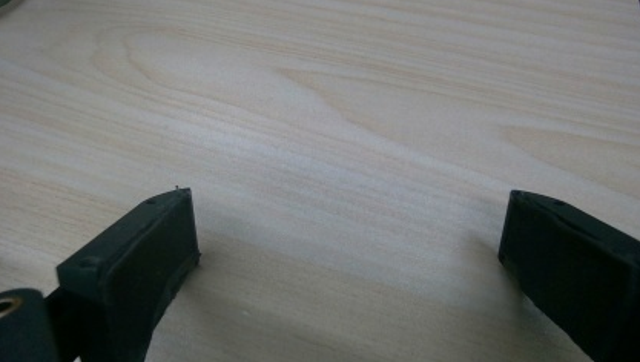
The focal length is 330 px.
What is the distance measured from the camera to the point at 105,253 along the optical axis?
5.3 centimetres

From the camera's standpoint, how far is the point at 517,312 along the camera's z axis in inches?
3.58

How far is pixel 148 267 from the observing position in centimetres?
6.1

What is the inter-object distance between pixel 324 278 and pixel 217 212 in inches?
1.55

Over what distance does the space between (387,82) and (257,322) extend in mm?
97

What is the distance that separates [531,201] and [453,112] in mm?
55

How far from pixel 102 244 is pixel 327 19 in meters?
0.13

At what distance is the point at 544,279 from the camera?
0.07 m

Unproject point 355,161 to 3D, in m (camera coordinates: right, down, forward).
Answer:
(0.012, -0.007, 0.114)

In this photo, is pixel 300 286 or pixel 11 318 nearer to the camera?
pixel 11 318

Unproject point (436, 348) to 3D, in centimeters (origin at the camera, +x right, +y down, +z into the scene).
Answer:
(3.0, 4.4, 8.7)

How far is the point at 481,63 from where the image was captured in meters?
0.14

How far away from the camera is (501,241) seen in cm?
9.6

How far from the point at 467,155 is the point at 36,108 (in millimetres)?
160

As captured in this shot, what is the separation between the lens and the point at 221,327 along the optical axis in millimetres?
89

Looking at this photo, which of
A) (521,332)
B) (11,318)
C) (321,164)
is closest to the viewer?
(11,318)

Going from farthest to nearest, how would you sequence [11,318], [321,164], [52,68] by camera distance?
[52,68], [321,164], [11,318]

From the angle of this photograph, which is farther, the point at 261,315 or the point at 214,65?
the point at 214,65

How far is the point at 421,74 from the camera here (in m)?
0.13

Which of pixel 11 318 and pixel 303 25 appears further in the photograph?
pixel 303 25

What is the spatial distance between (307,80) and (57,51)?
0.11 meters

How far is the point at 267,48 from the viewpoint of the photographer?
14.0 centimetres

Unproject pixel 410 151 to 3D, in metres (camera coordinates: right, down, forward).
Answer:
(0.031, -0.010, 0.116)
